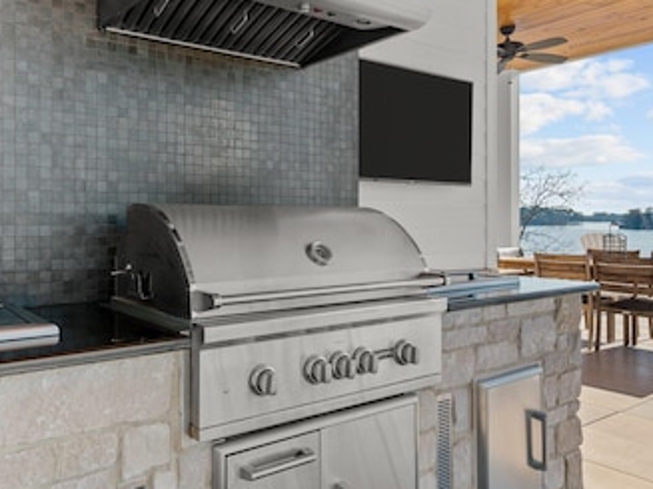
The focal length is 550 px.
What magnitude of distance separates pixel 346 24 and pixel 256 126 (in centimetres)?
52

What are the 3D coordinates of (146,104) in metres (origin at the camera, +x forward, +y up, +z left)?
(1.87, 0.50, 0.64)

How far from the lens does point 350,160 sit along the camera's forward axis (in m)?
2.58

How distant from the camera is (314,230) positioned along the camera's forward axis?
5.67ft

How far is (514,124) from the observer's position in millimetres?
7648

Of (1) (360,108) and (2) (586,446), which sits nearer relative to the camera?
(1) (360,108)

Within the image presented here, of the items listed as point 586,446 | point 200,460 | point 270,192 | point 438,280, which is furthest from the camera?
point 586,446

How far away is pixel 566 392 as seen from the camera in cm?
265

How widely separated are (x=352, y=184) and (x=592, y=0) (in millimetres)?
4080

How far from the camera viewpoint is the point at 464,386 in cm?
216

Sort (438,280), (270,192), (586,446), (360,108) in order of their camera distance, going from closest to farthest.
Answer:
(438,280), (270,192), (360,108), (586,446)

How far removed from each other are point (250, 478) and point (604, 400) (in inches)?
142

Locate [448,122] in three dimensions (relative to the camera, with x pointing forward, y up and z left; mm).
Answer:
(3462, 734, -701)

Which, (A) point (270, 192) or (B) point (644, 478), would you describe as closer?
(A) point (270, 192)

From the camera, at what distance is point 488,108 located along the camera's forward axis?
3754mm

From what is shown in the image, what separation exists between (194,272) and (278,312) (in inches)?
10.2

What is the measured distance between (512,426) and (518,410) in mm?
69

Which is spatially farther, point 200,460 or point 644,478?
point 644,478

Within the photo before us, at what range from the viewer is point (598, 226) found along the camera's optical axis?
853 cm

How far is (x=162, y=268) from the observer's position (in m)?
1.45

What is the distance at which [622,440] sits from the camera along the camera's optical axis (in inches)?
138

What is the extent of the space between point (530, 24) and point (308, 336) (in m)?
5.70

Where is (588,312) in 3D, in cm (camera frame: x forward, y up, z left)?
(605, -69, -258)
